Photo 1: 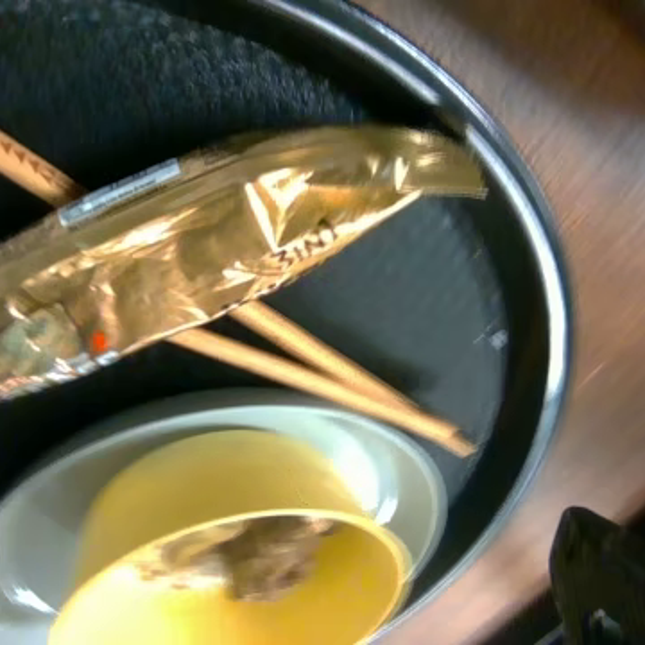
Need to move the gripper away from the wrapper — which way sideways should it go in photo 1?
right
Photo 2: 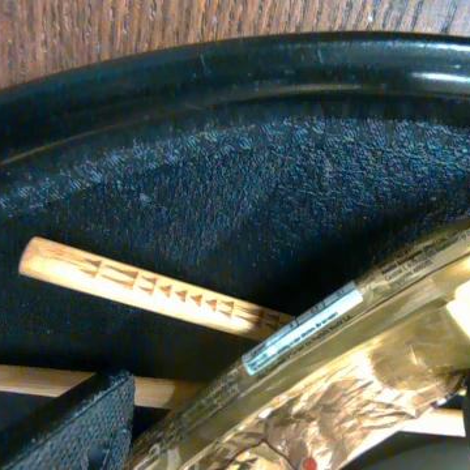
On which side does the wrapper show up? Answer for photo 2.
right
